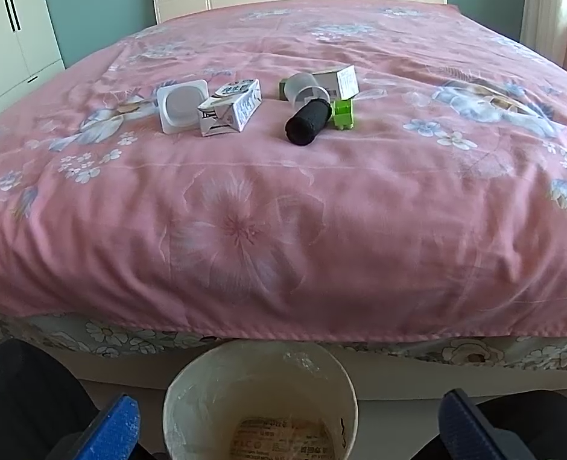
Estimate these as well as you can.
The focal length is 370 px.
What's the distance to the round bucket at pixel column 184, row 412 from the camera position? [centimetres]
From the viewpoint of this photo, the round bucket at pixel column 184, row 412 is 46.0 cm away.
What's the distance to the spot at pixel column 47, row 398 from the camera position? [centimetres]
From the viewpoint of this photo, the spot at pixel column 47, row 398 is 30.3 cm away.
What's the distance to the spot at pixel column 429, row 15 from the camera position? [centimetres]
From the viewpoint of this photo, the spot at pixel column 429, row 15 is 138.7 cm away.
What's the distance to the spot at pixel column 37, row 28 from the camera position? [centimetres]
From the viewpoint of this photo, the spot at pixel column 37, row 28 is 194.1 cm away.
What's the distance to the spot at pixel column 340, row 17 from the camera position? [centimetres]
From the viewpoint of this photo, the spot at pixel column 340, row 17 is 125.9 cm away.
